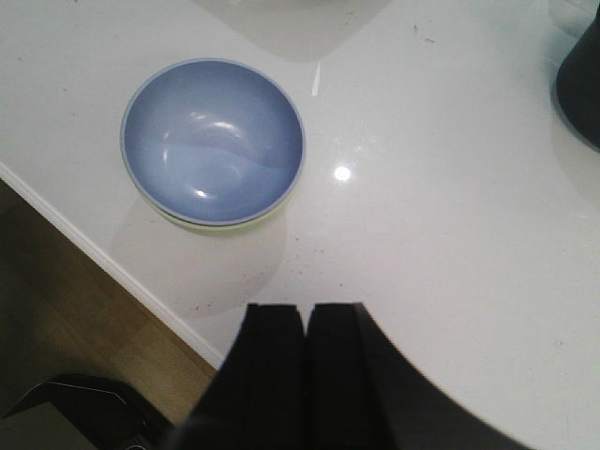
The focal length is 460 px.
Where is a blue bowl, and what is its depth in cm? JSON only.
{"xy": [213, 135], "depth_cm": 39.8}
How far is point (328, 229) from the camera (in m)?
0.40
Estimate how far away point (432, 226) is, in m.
0.41
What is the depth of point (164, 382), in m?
1.03
